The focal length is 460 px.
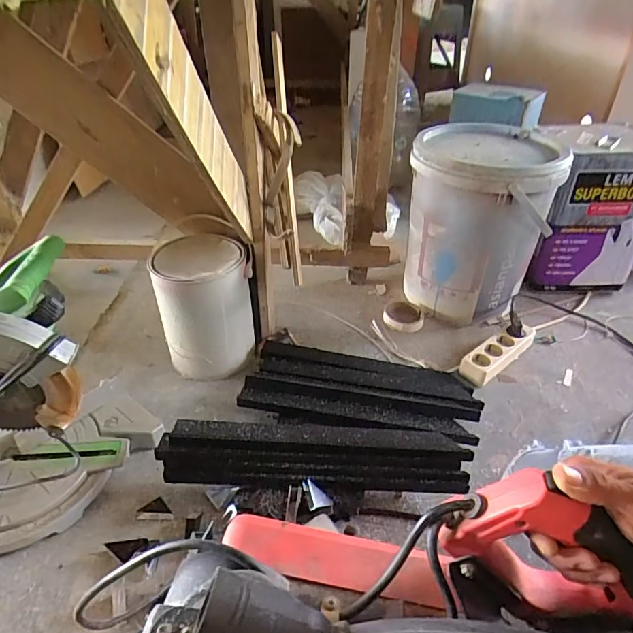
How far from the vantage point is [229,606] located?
0.916 ft

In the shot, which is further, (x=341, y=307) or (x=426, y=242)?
(x=341, y=307)

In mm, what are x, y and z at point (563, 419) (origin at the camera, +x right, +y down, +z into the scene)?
(439, 184, 822)

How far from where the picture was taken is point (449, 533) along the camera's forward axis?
345 millimetres

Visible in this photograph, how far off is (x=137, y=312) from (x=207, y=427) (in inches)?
18.97

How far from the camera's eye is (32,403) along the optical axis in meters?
0.632

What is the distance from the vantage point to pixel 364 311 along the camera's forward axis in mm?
1063

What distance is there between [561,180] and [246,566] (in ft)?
2.736

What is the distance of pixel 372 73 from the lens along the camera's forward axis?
0.847 metres

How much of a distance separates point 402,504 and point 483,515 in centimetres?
39.5

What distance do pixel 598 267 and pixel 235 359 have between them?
84.7 cm

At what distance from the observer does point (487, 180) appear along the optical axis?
2.646 feet

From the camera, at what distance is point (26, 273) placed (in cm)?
60.1

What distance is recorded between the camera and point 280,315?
105.7cm

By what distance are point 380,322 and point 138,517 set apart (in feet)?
1.982

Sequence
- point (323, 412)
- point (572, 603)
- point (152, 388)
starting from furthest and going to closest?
point (152, 388) → point (323, 412) → point (572, 603)

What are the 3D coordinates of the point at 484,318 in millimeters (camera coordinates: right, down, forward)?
(371, 4, 1020)

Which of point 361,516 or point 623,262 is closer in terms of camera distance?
point 361,516

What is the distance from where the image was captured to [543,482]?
0.313m

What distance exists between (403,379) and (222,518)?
39.5 centimetres

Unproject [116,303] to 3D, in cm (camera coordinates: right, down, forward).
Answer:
(-48.0, -3.0, 110.9)

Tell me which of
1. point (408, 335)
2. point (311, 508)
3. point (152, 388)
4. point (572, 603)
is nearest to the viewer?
point (572, 603)

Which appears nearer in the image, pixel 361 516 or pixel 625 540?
pixel 625 540
